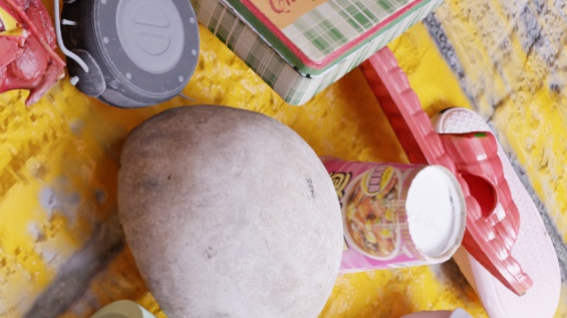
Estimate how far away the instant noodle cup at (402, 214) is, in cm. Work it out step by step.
Opposite edges: (341, 214), (465, 214)
Real size across the line of sight ≈ 9.2 cm
Size in pixels = 465 - 341 = 124 px
Focal length ≈ 920 px
Depth = focal length × real size / size in pixels = 920 × 9.2 / 124 = 68.3 cm
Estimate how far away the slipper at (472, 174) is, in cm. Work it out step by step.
Opposite edges: (382, 48), (530, 289)
Real size across the line of sight ≈ 22.4 cm
Size in pixels = √((530 - 382)² + (289 - 48)²) = 283 px
Depth = focal length × real size / size in pixels = 920 × 22.4 / 283 = 72.8 cm
